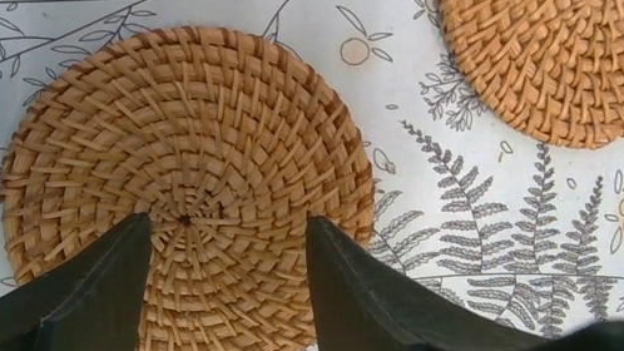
In this picture, the coaster at (x=192, y=129) is left of the gripper or right? -> left
Estimate the distance from the camera to the coaster at (x=192, y=129). Roughly is fine. -> 6 inches
